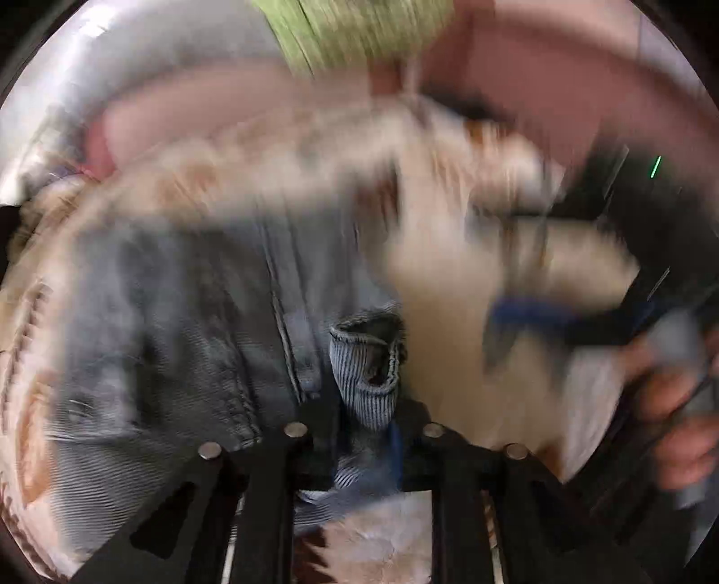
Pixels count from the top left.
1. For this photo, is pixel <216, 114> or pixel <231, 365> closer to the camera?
pixel <231, 365>
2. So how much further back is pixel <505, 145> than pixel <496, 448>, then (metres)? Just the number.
0.227
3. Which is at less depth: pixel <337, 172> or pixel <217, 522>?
pixel <217, 522>
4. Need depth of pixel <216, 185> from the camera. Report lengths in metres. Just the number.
0.261
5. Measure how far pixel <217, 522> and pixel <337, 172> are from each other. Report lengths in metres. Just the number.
0.298
